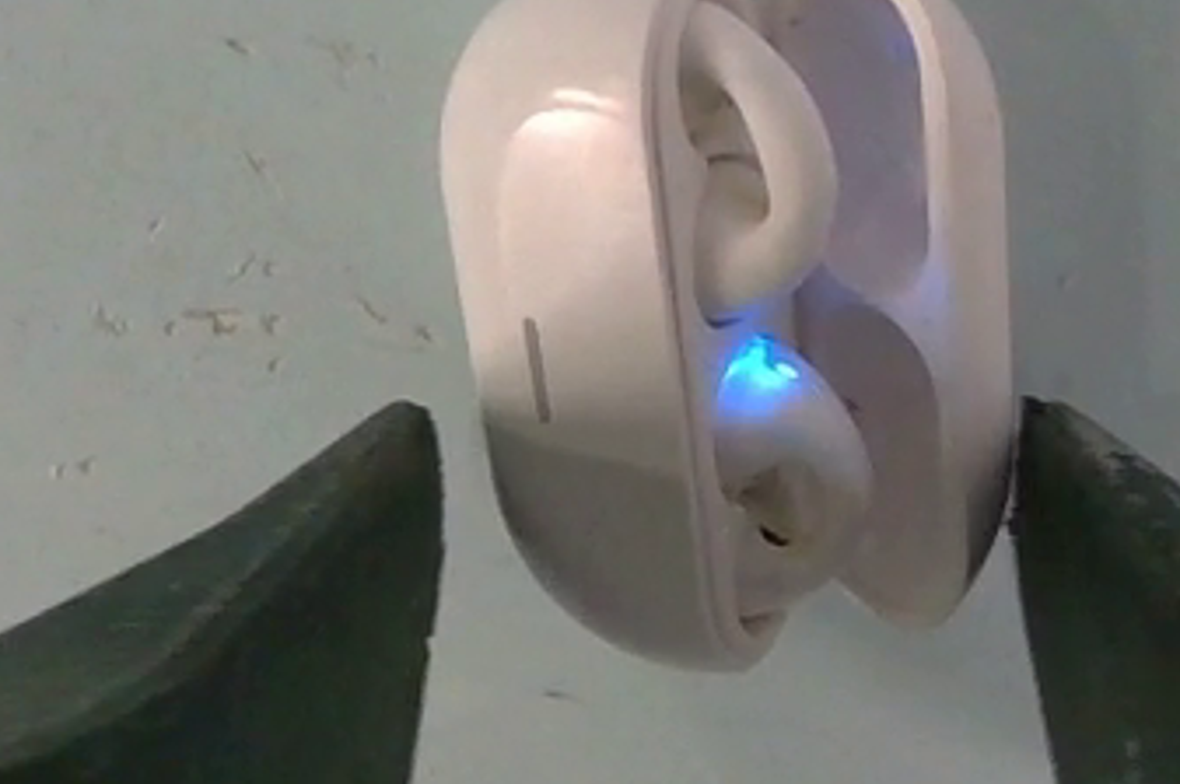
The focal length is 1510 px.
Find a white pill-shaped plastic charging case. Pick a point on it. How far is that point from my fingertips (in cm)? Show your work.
Where the fingertips would meet: at (725, 435), depth ≈ 14.9 cm
White pill-shaped plastic charging case: at (723, 176), depth ≈ 12.2 cm
Ahead = object depth - fingertip depth = 12.2 - 14.9 = -2.7 cm
Right of the fingertips ≈ 0.0 cm
Down from the fingertips ≈ -2.4 cm
Total distance = √(ahead² + right² + down²) = √((-2.7)² + 0.0² + (-2.4)²) = 3.6 cm
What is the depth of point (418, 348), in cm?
15.4
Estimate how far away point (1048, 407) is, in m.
0.140
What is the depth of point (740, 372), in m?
0.128
